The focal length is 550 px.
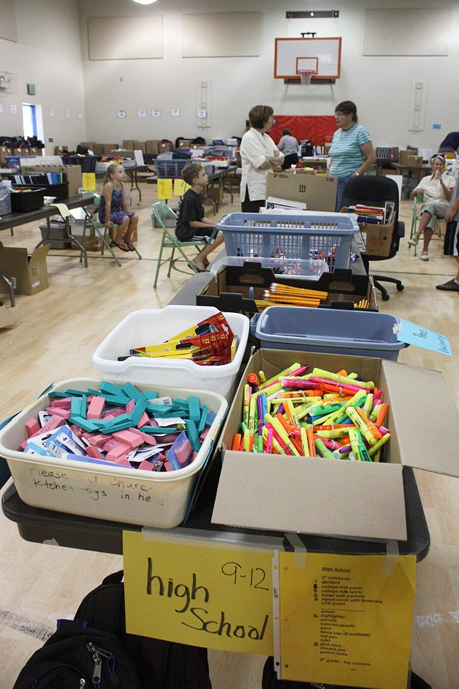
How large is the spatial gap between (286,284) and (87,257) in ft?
15.3

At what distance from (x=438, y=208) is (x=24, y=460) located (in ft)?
20.9

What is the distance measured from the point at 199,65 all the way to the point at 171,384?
50.7ft

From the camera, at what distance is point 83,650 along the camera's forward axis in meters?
1.18

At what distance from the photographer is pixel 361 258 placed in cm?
300

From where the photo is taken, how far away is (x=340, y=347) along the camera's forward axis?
145 cm

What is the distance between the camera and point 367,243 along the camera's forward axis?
14.7ft

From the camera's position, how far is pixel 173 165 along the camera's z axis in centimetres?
894

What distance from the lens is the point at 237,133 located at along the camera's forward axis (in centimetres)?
1503

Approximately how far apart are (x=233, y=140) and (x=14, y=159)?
5.63m

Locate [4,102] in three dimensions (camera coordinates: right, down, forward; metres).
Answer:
(-4.95, -5.32, 12.16)

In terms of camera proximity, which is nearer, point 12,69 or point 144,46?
point 12,69

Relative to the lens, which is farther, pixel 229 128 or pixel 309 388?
pixel 229 128

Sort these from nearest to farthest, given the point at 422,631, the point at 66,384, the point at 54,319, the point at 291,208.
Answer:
the point at 66,384, the point at 422,631, the point at 291,208, the point at 54,319

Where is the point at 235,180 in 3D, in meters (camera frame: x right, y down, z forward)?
(0.15, -4.03, 13.59)

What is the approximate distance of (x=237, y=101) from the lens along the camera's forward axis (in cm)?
1477

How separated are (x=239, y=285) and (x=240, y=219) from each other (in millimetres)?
579

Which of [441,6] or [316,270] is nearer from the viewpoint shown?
[316,270]

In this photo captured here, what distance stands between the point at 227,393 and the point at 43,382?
2.25m

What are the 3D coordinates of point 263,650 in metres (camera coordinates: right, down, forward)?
(0.06, 0.57, 1.02)

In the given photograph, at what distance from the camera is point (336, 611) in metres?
0.98

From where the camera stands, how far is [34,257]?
5.00m

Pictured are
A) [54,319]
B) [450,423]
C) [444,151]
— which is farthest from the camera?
[444,151]
